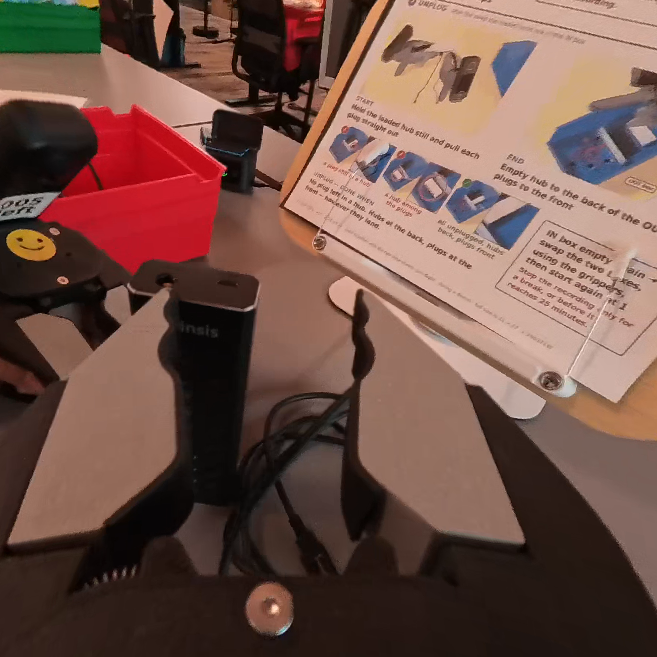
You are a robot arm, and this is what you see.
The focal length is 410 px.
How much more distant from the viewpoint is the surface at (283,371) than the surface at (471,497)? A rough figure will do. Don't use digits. Twenty-eight centimetres
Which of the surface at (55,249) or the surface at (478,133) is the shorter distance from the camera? The surface at (55,249)
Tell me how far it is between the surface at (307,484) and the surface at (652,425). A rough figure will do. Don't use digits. Twenty-one centimetres
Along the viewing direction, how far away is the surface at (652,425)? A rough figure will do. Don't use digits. Twenty-eight centimetres
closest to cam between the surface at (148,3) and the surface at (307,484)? The surface at (307,484)
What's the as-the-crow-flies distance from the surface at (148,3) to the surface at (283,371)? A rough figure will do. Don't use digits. Two hundred sixty-one centimetres
